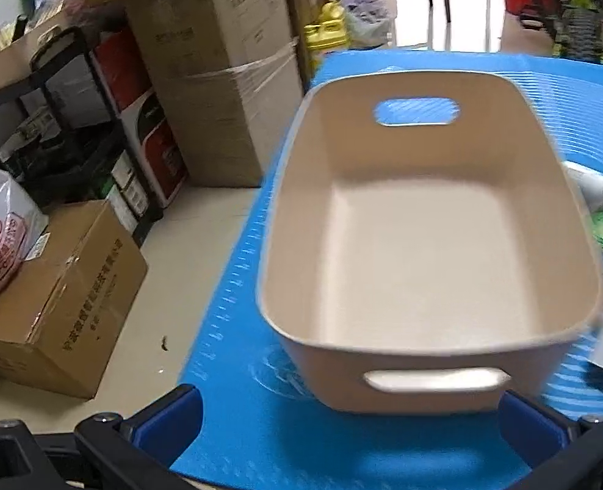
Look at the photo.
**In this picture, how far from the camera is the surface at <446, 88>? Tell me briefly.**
41.3 centimeters.

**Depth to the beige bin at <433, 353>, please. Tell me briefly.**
About 21.1 centimeters from the camera.

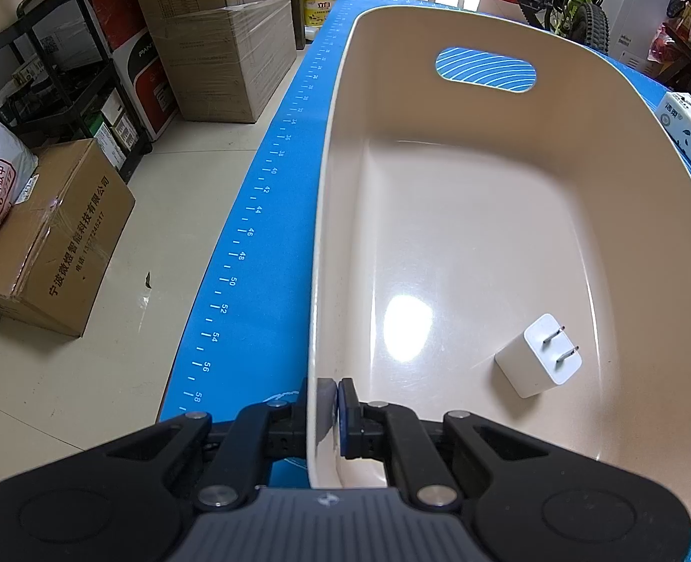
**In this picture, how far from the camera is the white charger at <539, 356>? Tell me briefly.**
16.9 centimeters.

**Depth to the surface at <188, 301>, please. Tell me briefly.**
About 73.2 centimeters from the camera.

